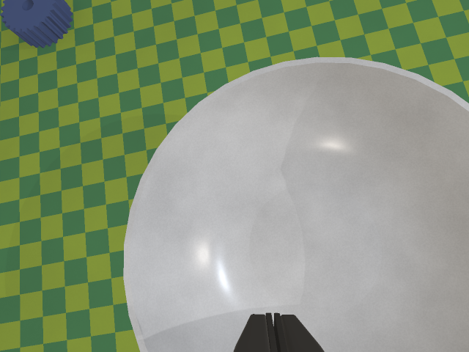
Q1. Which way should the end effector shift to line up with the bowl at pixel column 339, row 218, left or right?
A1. Right

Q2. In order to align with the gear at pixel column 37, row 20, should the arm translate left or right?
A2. Left

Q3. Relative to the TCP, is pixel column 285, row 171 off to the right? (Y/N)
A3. Y

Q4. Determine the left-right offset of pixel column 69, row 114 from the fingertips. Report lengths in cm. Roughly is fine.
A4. 13 cm to the left

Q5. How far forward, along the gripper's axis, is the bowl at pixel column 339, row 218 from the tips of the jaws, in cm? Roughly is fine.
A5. About 8 cm

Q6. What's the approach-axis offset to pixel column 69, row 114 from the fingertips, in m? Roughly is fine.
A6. About 0.14 m

